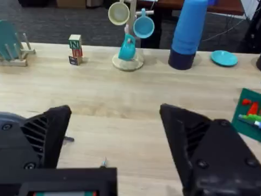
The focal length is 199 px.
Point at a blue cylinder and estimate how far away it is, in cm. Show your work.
Position in the image: (190, 32)
Edges: (175, 27), (201, 36)
Size in the image = √((201 - 175)² + (36 - 27)²) = 28 px
Actual size ≈ 7.2 cm
Depth = focal length · actual size / size in the image = 199 · 7.2 / 28 = 51.2 cm
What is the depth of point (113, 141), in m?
0.428
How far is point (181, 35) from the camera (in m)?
0.537
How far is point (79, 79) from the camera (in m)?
0.571
